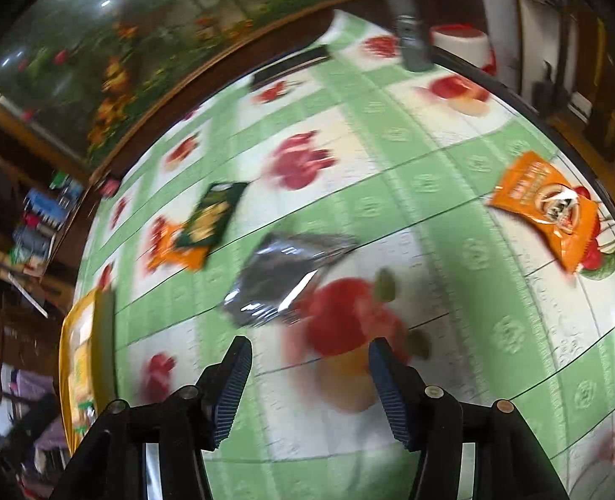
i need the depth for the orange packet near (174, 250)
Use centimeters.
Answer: 24.5
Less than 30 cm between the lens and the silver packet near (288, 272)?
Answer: Yes
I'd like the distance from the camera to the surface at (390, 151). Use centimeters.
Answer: 21.1
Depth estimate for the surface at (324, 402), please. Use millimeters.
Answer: 145
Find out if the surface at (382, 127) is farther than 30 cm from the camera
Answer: No
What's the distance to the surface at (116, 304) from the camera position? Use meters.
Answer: 0.307
